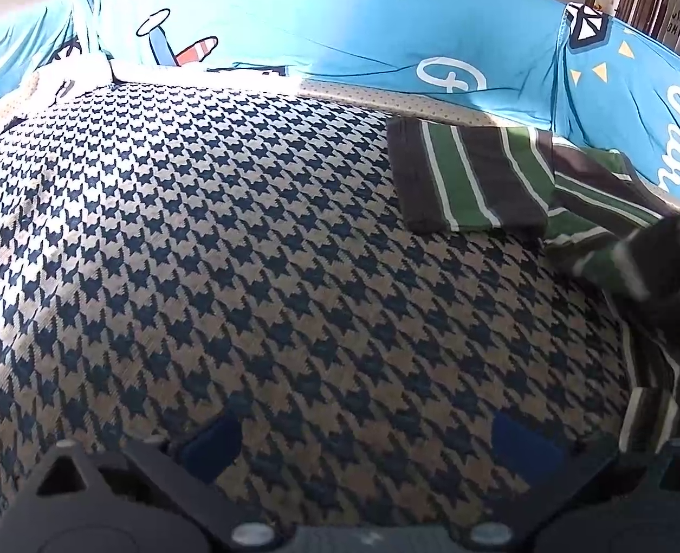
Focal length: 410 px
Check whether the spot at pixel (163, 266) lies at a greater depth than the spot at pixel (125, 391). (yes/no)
yes
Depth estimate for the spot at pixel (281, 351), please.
about 7.8 inches
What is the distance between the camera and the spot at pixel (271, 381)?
about 7.3 inches
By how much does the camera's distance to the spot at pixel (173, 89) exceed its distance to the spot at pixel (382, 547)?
about 15.1 inches
